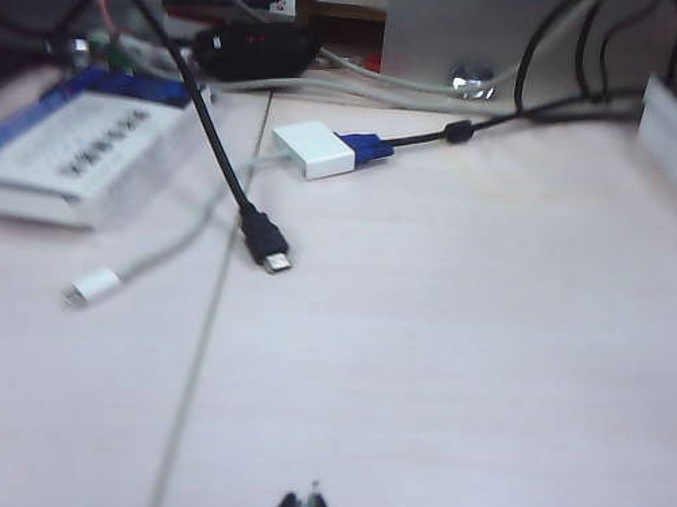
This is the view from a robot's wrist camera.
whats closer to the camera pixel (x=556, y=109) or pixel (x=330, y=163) Pixel (x=330, y=163)
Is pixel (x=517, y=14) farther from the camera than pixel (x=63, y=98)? Yep
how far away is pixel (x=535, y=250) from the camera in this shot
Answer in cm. Around 37.2 centimetres
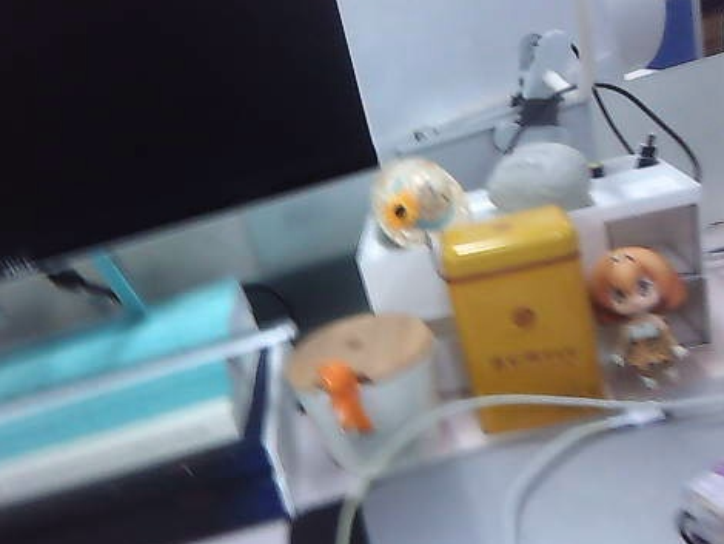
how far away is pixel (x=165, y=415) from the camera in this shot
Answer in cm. Around 46.8 centimetres
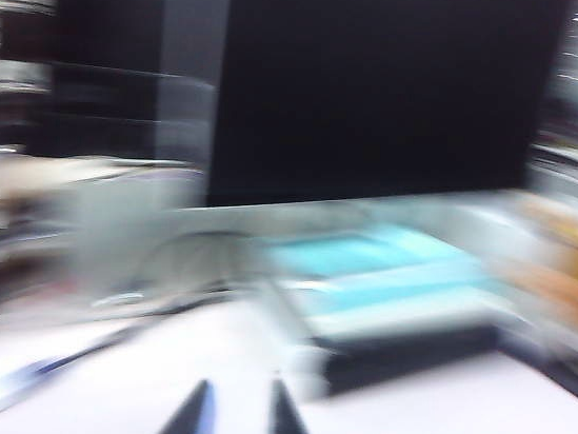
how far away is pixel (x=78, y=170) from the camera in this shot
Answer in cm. Around 67.1 centimetres
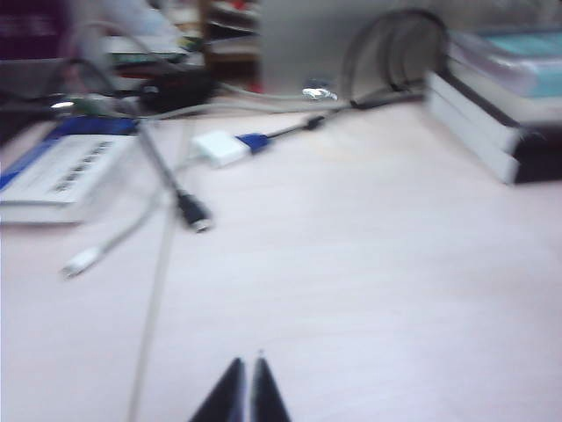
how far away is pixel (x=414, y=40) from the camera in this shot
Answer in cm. Around 53.2 centimetres
